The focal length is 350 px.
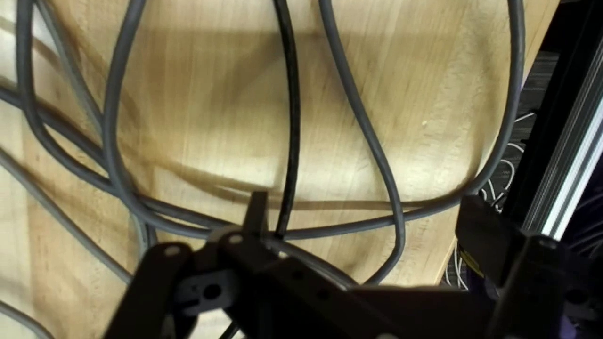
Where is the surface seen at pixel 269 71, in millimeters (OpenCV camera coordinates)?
(-17, -51, 180)

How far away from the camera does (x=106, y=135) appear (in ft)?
0.55

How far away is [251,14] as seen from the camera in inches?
6.64

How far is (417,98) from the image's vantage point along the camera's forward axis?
0.639 feet

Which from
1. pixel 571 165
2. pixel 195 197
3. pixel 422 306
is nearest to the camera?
pixel 422 306

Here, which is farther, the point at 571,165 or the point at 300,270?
the point at 571,165

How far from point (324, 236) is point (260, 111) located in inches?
3.31

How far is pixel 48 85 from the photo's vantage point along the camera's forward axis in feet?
0.55

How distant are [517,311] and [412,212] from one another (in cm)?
14.0

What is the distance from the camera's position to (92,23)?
0.526 ft

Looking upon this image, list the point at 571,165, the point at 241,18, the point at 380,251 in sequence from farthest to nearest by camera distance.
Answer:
the point at 571,165 > the point at 380,251 > the point at 241,18

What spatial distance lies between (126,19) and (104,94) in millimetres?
40

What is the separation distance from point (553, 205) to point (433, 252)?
0.20 metres

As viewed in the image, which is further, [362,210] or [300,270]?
[362,210]

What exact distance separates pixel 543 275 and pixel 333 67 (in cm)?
13.2

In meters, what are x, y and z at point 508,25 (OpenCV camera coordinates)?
(0.111, -0.078, 0.186)

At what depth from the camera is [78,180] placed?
0.603 feet

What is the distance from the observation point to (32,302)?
0.675 ft

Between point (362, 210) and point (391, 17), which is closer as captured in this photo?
point (391, 17)

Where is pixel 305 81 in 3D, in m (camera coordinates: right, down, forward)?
(0.002, -0.047, 0.184)

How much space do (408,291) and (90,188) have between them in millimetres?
172

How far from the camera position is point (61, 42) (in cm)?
15.9

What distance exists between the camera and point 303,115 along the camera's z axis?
190mm
